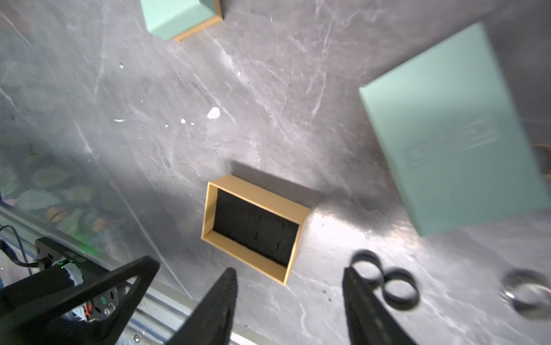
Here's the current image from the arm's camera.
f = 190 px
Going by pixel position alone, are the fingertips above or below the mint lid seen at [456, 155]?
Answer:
below
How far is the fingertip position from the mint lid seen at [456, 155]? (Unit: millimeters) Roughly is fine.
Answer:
98
